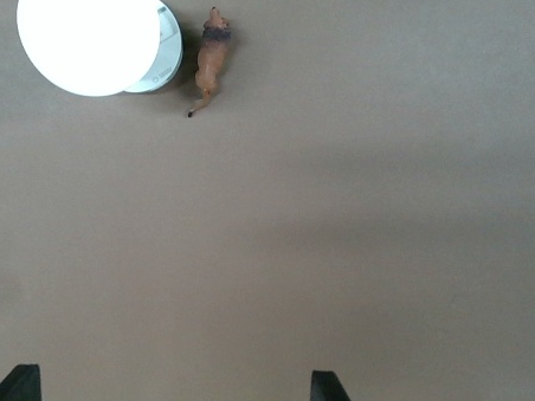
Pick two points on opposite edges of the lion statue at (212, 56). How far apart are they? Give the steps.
Real size: about 11.9 cm
Edges: (202, 107), (221, 14)
Size in the image = sqrt((221 - 202)^2 + (107 - 14)^2) = 95 px
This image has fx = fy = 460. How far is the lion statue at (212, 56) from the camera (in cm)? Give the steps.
Depth = focal length * real size / size in the image = 460 * 11.9 / 95 = 57.6 cm
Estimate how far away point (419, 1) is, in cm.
57.3
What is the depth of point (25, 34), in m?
0.36
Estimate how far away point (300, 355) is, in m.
0.70
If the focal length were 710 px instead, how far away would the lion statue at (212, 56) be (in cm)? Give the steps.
Depth = focal length * real size / size in the image = 710 * 11.9 / 95 = 88.9 cm
